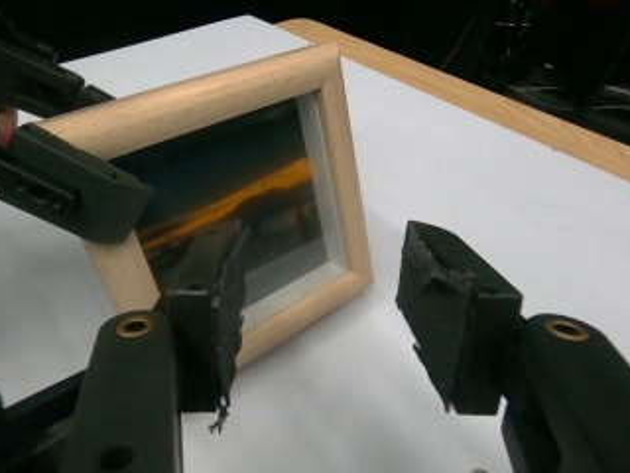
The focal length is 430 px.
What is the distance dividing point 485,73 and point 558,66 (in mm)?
418

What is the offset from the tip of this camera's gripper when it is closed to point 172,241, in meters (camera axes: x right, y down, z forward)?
(-0.054, -0.005, 0.046)

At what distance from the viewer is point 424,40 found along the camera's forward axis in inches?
56.39

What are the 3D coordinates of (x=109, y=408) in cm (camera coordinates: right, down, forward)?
(-2.5, 2.1, 5.0)

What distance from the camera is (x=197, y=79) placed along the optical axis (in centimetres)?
14.9

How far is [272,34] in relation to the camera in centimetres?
50.2

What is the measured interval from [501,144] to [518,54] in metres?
1.666

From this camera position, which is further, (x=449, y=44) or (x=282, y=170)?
(x=449, y=44)

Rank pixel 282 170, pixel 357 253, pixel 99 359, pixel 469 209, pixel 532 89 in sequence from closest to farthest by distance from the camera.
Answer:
pixel 99 359
pixel 282 170
pixel 357 253
pixel 469 209
pixel 532 89

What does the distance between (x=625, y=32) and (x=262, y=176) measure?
62.48 inches

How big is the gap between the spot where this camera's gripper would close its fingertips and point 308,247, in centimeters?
9.1

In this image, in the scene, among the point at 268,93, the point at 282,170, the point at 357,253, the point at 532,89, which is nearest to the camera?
the point at 268,93

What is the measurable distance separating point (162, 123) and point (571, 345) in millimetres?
127

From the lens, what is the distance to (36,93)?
15.5 cm

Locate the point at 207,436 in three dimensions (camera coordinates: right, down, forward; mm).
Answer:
(-45, 84, 176)

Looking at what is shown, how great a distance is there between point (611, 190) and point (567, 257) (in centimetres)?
9.2

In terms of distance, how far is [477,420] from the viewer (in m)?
0.192

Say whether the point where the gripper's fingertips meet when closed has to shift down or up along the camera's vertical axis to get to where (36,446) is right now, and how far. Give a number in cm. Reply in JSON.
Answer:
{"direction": "down", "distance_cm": 2.3}

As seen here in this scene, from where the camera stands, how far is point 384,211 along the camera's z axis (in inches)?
11.34

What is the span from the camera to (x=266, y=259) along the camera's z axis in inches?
7.51

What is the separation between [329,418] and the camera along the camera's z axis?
0.187 m

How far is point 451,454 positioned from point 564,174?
0.241 meters

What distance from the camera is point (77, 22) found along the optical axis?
865 mm

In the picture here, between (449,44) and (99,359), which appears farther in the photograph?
(449,44)

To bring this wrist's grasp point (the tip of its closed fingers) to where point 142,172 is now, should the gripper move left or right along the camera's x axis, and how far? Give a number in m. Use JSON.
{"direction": "left", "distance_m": 0.059}

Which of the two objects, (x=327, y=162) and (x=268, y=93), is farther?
(x=327, y=162)

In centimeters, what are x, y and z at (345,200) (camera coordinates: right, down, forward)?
(1.4, -1.7, 19.9)
